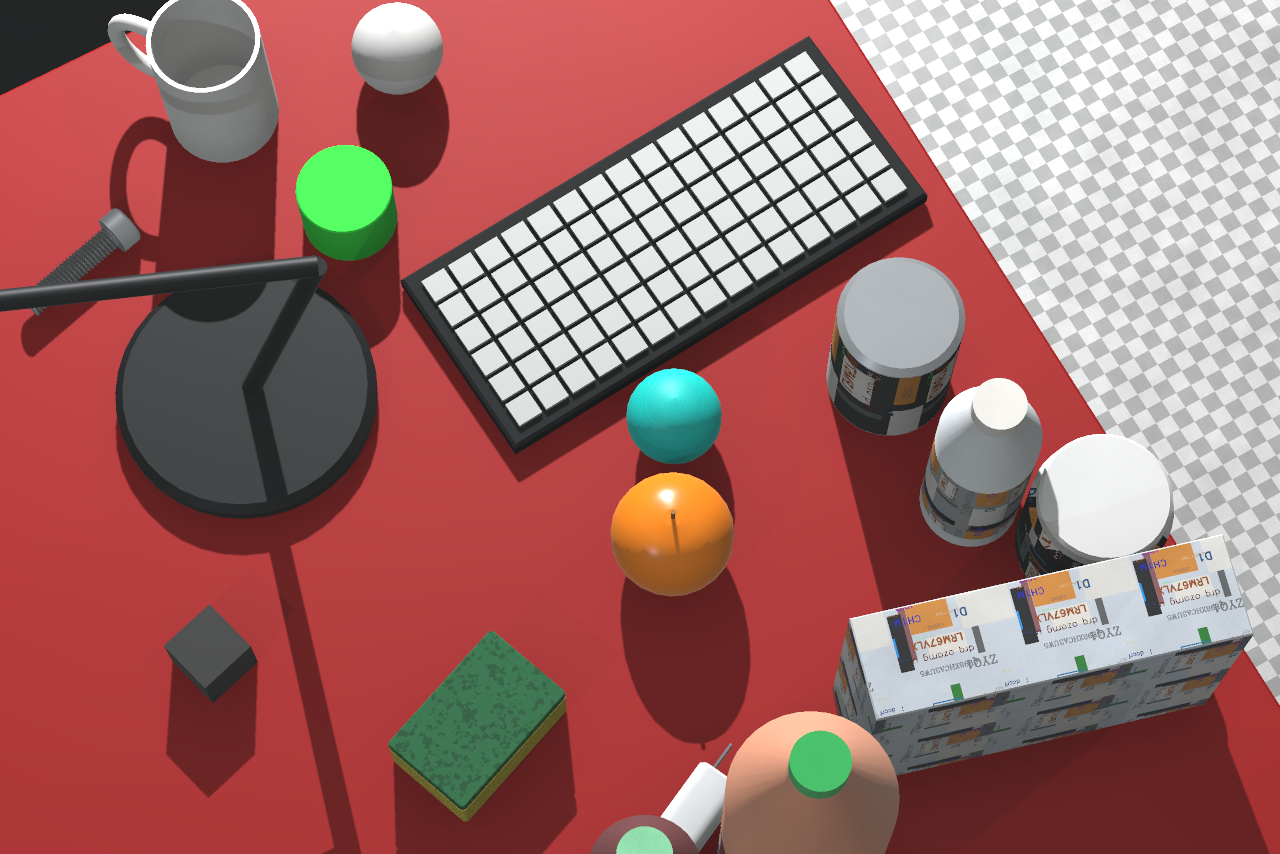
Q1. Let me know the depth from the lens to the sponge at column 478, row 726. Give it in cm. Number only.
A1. 177

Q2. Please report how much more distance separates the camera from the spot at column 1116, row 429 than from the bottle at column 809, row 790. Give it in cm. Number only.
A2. 120

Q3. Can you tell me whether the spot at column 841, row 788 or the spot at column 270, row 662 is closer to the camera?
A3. spot at column 841, row 788

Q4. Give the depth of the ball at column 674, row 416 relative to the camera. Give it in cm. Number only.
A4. 182

